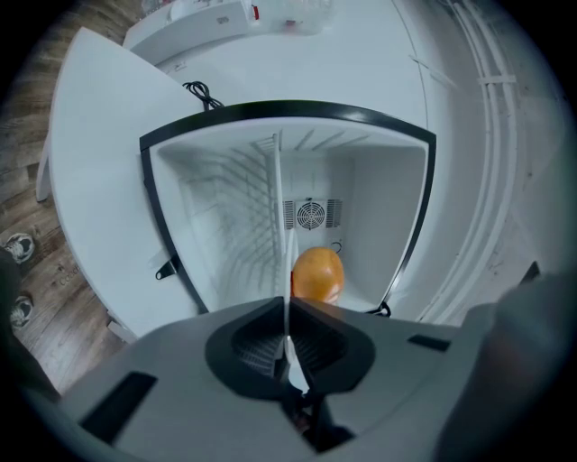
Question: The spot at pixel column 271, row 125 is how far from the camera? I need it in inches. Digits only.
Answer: 5.2

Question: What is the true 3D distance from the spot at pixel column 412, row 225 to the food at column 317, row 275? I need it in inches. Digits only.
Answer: 7.8

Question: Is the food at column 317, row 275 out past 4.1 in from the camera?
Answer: Yes

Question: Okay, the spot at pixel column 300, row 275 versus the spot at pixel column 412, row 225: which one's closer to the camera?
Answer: spot at pixel column 300, row 275

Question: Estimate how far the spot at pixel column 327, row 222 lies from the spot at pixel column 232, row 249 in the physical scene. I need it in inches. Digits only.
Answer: 12.1

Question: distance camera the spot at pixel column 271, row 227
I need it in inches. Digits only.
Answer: 15.9

